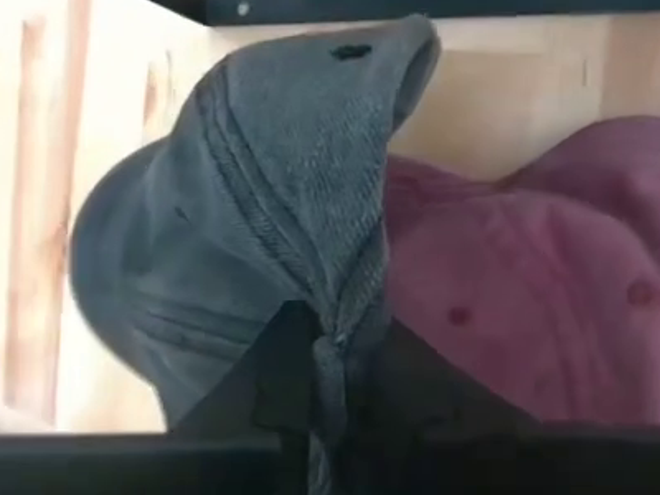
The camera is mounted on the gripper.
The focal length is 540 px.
Prompt: camera to the maroon hat at x=576, y=261 distance pls
Response: 186mm or so.

Prompt: Straight-line distance, the maroon hat at x=576, y=261 to the spot at x=84, y=162?
Response: About 247mm, straight-line.

Prompt: is the spot at x=535, y=254 more distant from the lens than the spot at x=259, y=426
Reply YES or NO.
Response: YES.

